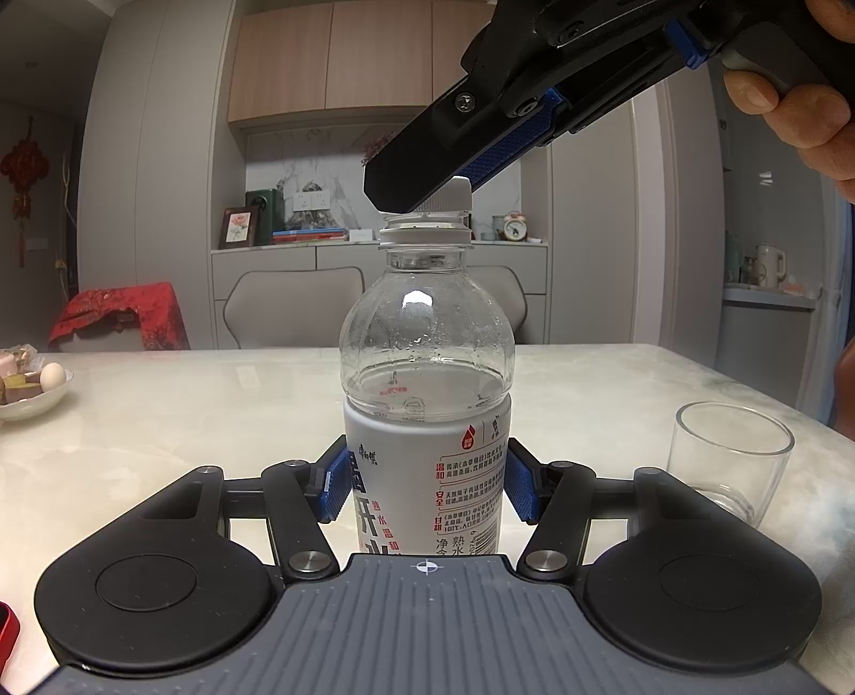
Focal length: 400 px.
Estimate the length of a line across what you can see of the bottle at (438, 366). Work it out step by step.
True size ≈ 5.0 cm
Edges: (341, 368), (513, 365)
Size in pixels = √((513 - 341)² + (368 - 365)²) = 172 px
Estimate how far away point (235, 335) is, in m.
1.163
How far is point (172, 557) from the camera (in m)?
0.054
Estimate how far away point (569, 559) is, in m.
0.062
